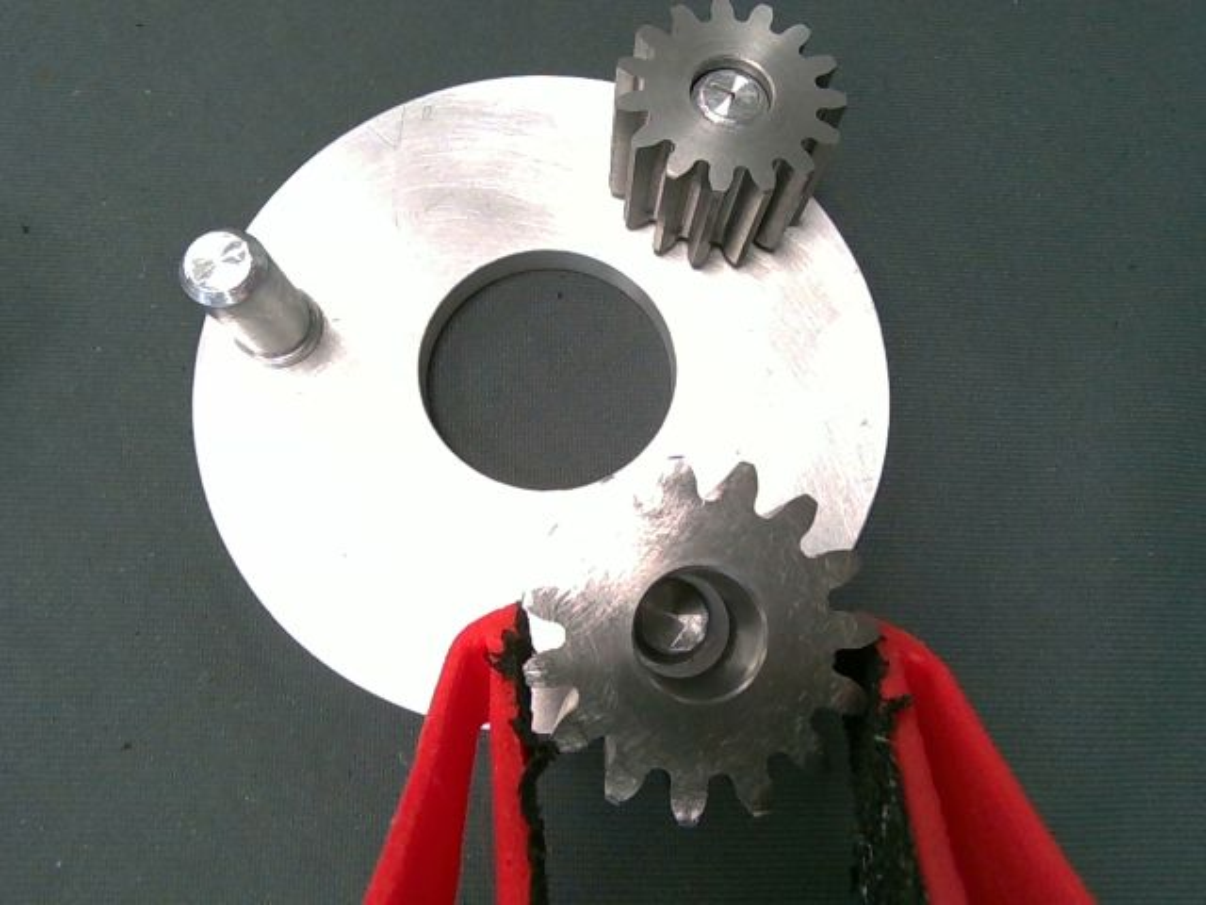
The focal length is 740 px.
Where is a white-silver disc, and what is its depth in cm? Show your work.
Location: (366, 536)
Edge pixels: (205, 489), (842, 241)
Size in pixels = sqrt((842 - 205)^2 + (489 - 241)^2) = 684 px
Real size: about 13.2 cm
Distance = focal length * real size / size in pixels = 740 * 13.2 / 684 = 14.3 cm
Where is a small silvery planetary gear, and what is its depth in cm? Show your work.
Location: (726, 114)
Edge pixels: (613, 127), (835, 142)
Size in pixels = sqrt((835 - 613)^2 + (142 - 127)^2) = 223 px
Real size: about 3.8 cm
Distance = focal length * real size / size in pixels = 740 * 3.8 / 223 = 12.6 cm
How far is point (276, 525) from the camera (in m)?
0.133
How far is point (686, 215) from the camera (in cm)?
13.6
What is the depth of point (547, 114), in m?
0.151
